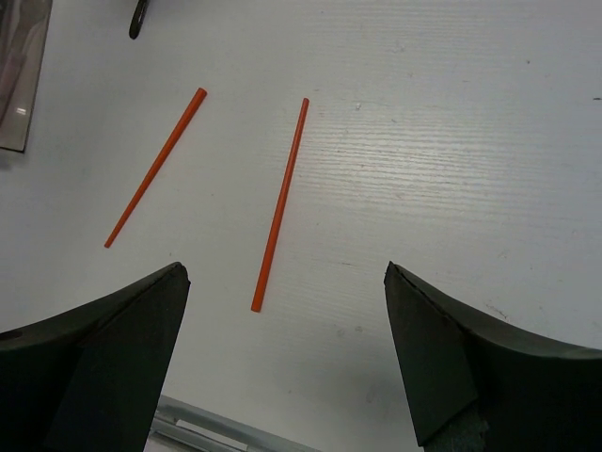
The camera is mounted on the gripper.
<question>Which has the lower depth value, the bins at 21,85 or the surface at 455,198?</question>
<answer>The surface at 455,198 is the nearer one.</answer>
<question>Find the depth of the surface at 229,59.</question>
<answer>I'd estimate 34.1 cm.</answer>
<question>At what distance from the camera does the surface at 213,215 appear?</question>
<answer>Estimated at 34.0 cm.</answer>
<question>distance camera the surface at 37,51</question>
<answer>42.2 cm.</answer>
